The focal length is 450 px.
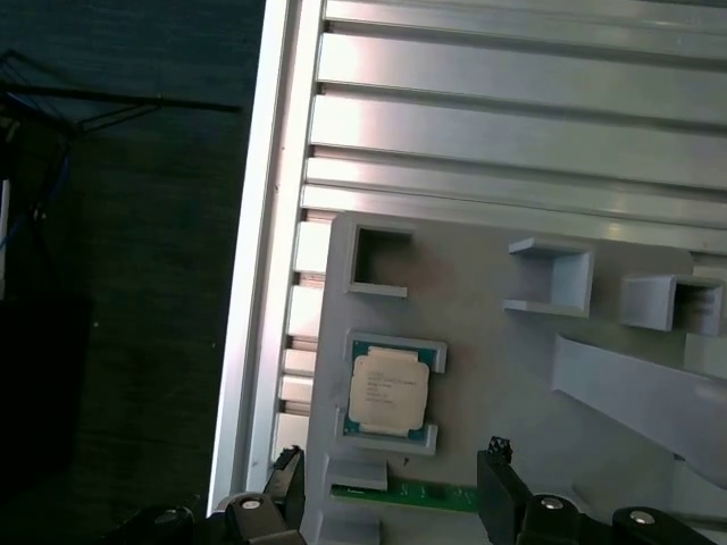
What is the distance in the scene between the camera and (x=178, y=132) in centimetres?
113.3

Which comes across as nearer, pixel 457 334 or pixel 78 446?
pixel 457 334

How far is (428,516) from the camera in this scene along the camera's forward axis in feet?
0.883

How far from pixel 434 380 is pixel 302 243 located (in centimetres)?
11.6

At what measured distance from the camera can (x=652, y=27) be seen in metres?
0.272

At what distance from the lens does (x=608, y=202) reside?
0.273 meters

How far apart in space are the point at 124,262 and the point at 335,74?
3.412 ft

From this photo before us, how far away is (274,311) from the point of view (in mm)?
280

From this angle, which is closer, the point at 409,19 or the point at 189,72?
the point at 409,19

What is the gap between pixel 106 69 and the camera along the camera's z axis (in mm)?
1148

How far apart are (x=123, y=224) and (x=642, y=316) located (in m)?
1.182

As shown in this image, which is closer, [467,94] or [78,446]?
[467,94]

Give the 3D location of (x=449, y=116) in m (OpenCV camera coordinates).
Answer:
(0.054, -0.100, 0.276)

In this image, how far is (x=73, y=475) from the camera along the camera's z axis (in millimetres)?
1133

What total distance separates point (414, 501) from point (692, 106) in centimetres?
28.6

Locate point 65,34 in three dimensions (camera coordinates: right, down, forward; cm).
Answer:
(-77.0, -63.4, 115.5)

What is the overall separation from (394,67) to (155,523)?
0.267 metres

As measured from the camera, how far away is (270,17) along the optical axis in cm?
27.9

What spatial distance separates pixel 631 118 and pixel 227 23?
113.9cm

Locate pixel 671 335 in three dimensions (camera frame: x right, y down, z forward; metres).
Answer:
(0.185, 0.034, 0.267)

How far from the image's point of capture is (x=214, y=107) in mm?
1122
